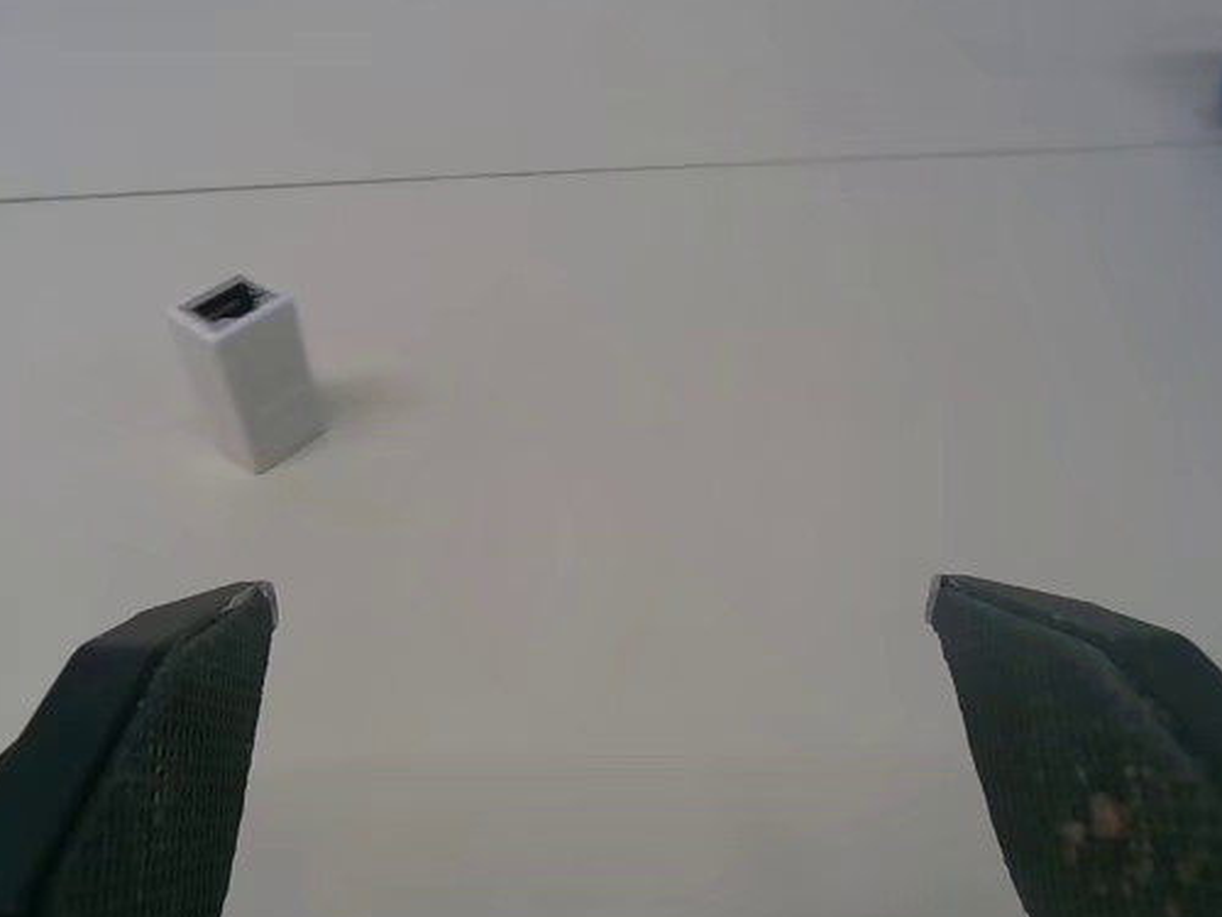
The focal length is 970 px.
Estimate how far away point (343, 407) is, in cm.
21.1
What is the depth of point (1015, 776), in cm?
8.4
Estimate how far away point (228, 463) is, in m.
0.201
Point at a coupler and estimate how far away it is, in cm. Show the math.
Pixel: (248, 372)
Edges: (219, 285), (290, 455)
Apparent span = sqrt((290 - 219)^2 + (455 - 285)^2) = 184 px
True span ≈ 3.6 cm
Depth = focal length * true span / apparent span = 970 * 3.6 / 184 = 19.0 cm
